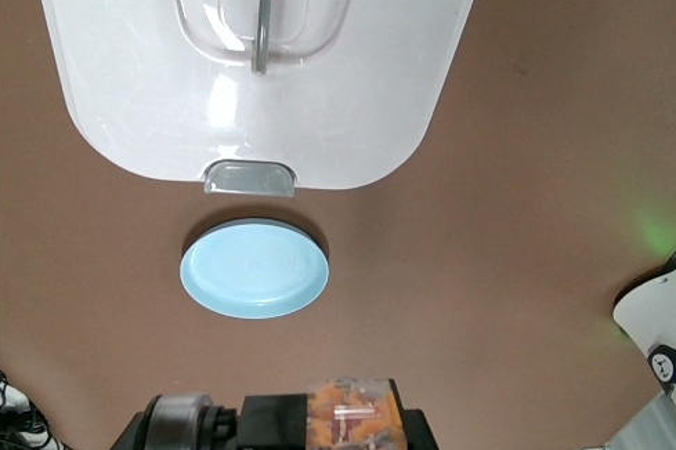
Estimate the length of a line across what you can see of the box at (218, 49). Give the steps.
Actual span ≈ 24.0 cm
Edges: (53, 49), (456, 49)
Apparent span = 456 − 53 = 403 px
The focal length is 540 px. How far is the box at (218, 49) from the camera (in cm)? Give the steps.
Depth = focal length × actual span / apparent span = 540 × 24.0 / 403 = 32.2 cm
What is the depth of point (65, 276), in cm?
68.0
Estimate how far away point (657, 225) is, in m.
0.691
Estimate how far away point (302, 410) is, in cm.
13.5
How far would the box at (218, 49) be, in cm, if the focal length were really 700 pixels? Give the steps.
Depth = focal length × actual span / apparent span = 700 × 24.0 / 403 = 41.7 cm
